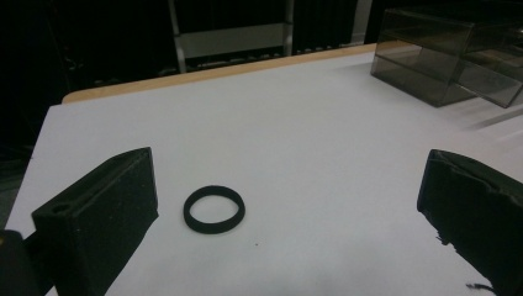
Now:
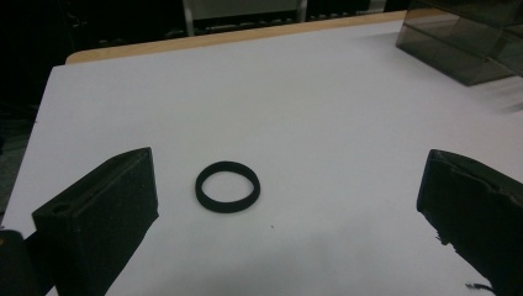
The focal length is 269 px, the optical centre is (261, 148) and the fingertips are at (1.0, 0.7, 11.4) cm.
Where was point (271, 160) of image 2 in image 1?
[256, 183]
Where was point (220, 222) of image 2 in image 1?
[205, 242]
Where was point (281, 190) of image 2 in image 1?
[265, 210]
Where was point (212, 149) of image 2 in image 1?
[200, 175]
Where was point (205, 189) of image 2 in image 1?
[193, 212]
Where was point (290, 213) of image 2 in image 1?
[273, 232]
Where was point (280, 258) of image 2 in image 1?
[264, 274]
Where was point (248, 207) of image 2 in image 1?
[233, 228]
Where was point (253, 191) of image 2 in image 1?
[238, 212]
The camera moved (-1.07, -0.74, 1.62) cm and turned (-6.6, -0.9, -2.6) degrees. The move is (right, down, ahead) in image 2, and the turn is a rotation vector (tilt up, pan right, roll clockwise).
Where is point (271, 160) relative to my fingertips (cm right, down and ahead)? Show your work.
In image 1: (256, 183)
Lens distortion: small
Without the rotation = (256, 183) rotated by (6.6, 0.9, 2.6) degrees = (259, 152)
Shift in x = 259 - 271 = -12 px
Pixels from centre = 259 - 261 = -2 px
Depth = (focal length * move right - pixels from centre * move ahead) / shift = (269 * (-1.07) - (-2) * 1.62) / (-12) = (-287.83 - (-3.24)) / (-12) = -284.59 / (-12) = 23.7 cm
Right of the camera = (x - centre x) * depth / focal length = (271 - 261) * 23.7 / 269 = 0.9 cm
Down from the camera = (y - centre y) * depth / focal length = (160 - 148) * 23.7 / 269 = 1.1 cm
Offset = (right, down, depth) - fingertips = (0.9, 1.1, 23.7) - (1.0, 0.7, 11.4) = (-0.1, 0.4, 12.3) cm
If I closed now, would that point be between the fingertips? no
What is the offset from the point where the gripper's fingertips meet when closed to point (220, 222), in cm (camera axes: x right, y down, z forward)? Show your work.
In image 1: (205, 242)
Lens distortion: small
Without the rotation = (205, 242) rotated by (6.6, 0.9, 2.6) degrees = (208, 206)
Shift in y = 206 - 222 = -16 px
Pixels from centre = 206 - 148 = 58 px
Depth = (focal length * move down - pixels from centre * move ahead) / shift = (269 * (-0.74) - 58 * 1.62) / (-16) = (-199.06 - 93.96) / (-16) = -293.02 / (-16) = 18.3 cm
Right of the camera = (x - centre x) * depth / focal length = (220 - 261) * 18.3 / 269 = -2.8 cm
Down from the camera = (y - centre y) * depth / focal length = (222 - 148) * 18.3 / 269 = 5.0 cm
Offset = (right, down, depth) - fingertips = (-2.8, 5.0, 18.3) - (1.0, 0.7, 11.4) = (-3.8, 4.3, 6.9) cm
If I closed now, would that point be between the fingertips? no
